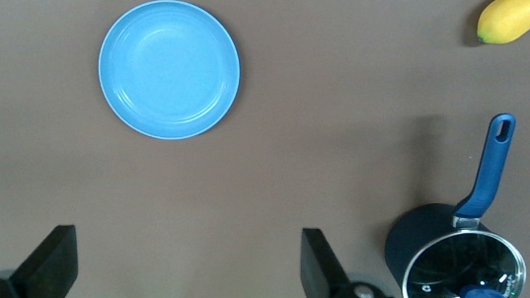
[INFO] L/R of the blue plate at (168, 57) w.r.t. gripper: left
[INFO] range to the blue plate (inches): 21.7
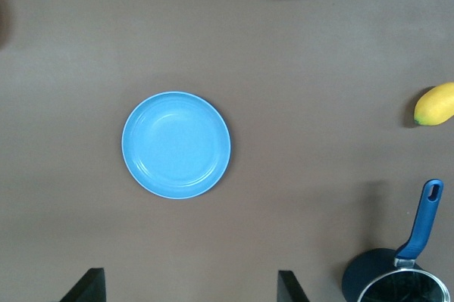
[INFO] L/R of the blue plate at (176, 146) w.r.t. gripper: left
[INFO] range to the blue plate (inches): 21.8
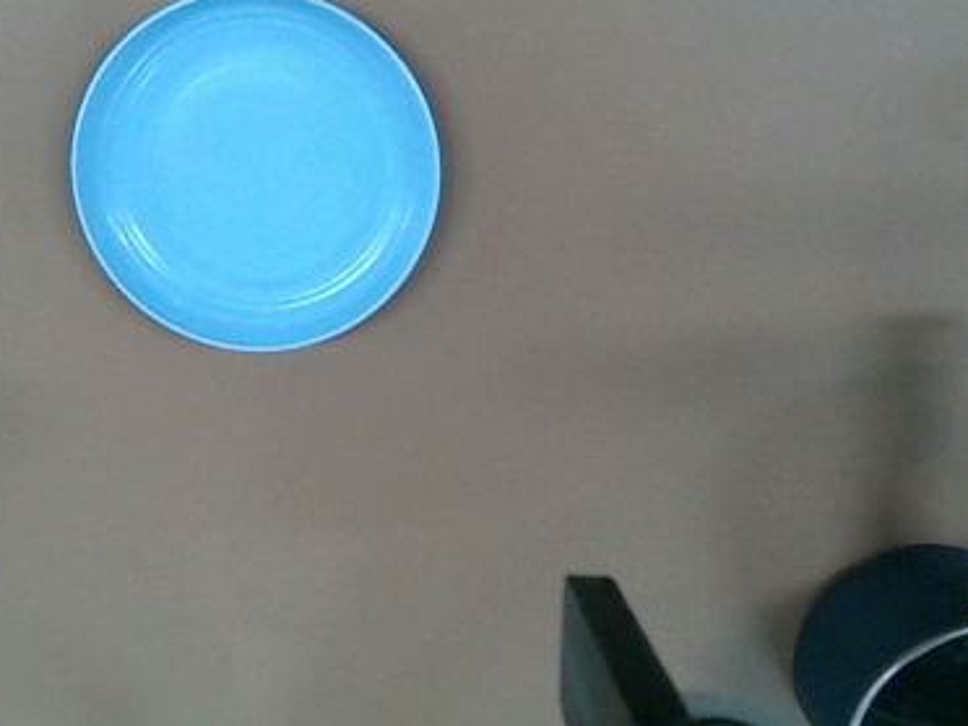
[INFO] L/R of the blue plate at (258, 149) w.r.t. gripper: left
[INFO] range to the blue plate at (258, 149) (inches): 22.0
